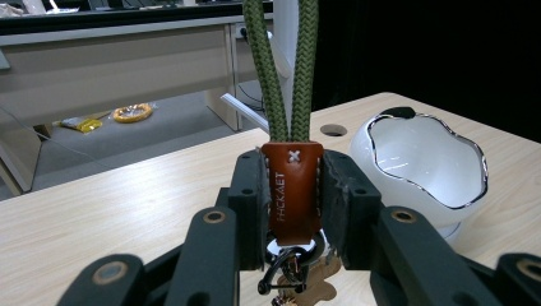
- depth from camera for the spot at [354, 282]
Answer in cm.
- 25.6 cm
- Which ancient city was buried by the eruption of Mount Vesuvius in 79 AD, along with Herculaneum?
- Pompeii
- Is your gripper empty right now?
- No, it's holding something.
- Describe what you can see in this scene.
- A dark gripper is holding a brown leather-like tag with a green braided cord above it and metal rings below, over a light wooden table. A white bowl-like container with a wavy, dark-edged rim sits on the table. In the background are another desk and a grey floor with a few items lying on it.
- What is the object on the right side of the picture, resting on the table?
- A white bowl-like container with a wavy rim
